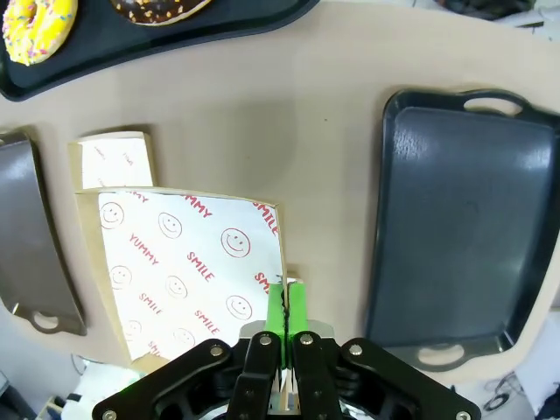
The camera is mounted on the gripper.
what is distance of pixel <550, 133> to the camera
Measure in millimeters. roughly 305 millimeters
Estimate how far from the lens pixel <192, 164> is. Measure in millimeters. roughly 376 millimeters
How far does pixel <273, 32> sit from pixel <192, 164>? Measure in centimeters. roughly 18.2 centimeters
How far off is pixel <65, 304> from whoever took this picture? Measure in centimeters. roughly 50.3 centimeters
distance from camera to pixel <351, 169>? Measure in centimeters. roughly 36.0 centimeters
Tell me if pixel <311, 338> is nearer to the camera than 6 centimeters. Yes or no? no
